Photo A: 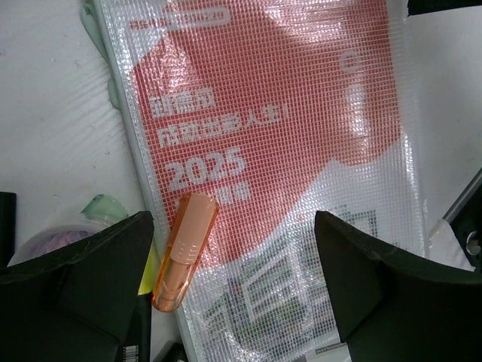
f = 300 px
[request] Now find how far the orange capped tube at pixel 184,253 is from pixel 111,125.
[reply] 10.2 cm.
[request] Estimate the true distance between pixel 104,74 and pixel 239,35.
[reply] 9.9 cm.
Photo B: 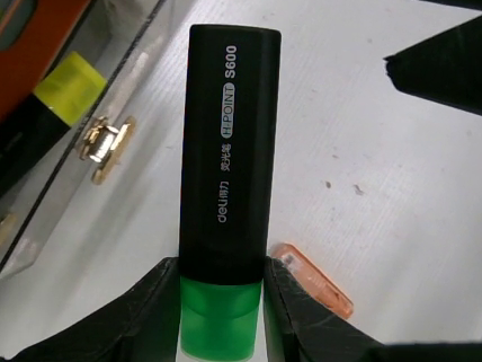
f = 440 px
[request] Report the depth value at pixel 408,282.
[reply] 38.3 cm.
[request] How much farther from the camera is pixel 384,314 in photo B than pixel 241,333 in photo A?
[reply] 13.2 cm.
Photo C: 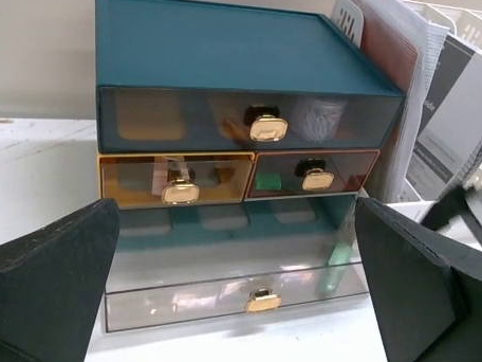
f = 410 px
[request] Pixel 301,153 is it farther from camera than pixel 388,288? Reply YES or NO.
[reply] YES.
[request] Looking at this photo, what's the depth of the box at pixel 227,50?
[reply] 45.2 cm.
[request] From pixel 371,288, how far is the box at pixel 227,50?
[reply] 37.3 cm.
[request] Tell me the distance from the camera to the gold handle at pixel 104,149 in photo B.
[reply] 21.8 cm.
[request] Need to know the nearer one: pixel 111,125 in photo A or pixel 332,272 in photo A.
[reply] Pixel 332,272 in photo A.
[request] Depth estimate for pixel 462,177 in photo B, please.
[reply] 39.9 cm.
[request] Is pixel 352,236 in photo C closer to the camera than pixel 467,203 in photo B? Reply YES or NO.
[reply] NO.
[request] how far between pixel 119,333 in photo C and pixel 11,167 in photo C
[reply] 29.8 cm.
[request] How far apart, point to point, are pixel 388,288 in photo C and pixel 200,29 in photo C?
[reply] 43.0 cm.
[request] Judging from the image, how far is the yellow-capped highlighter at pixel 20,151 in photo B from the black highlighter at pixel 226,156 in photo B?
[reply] 16.0 cm.
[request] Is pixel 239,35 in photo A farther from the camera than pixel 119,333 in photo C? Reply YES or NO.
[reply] NO.
